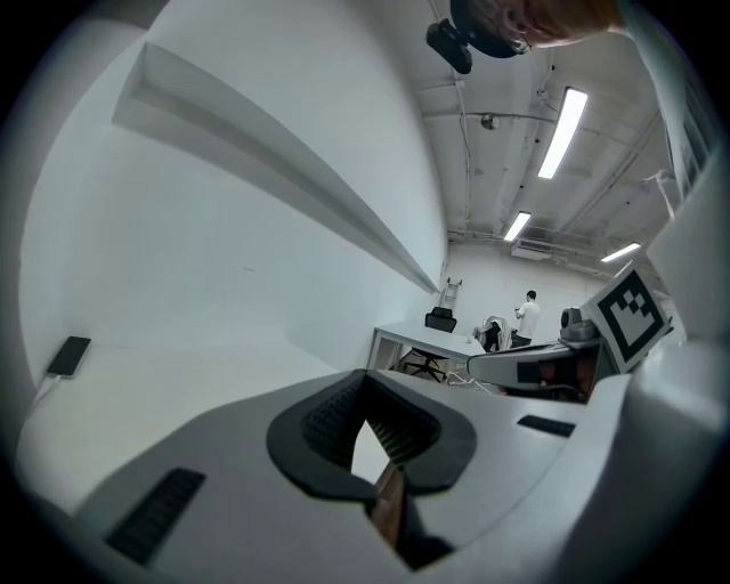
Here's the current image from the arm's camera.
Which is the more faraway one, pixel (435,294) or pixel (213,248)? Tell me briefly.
Ranking pixel (435,294) and pixel (213,248) by depth, the farther comes out as pixel (435,294).
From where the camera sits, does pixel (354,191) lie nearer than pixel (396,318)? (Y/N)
Y
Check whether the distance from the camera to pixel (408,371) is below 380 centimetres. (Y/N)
Y
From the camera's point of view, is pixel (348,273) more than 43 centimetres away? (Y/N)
Y
